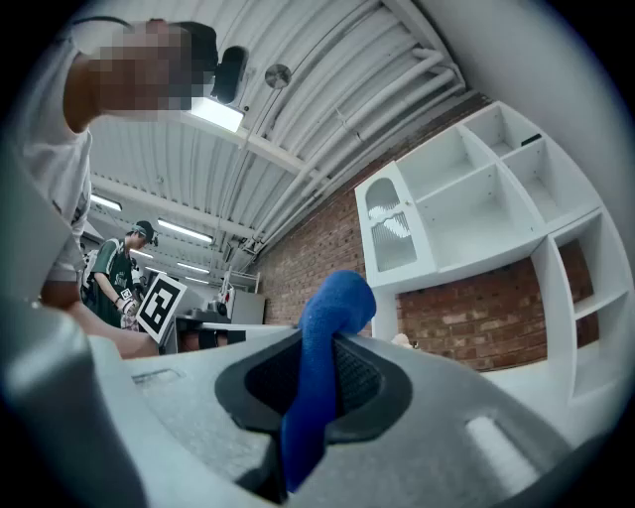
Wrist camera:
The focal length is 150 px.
**What is the distance between the camera and the spot at <229, 190>?**
2.15 m.

**Is the spot at <298, 303> less than 3.4 m from the camera?**
Yes.

**Can you tell me which is farther away, the spot at <344, 302> or the spot at <276, 190>?**
The spot at <276, 190>.

**Estimate depth: the spot at <357, 245>.**
1.23 m.

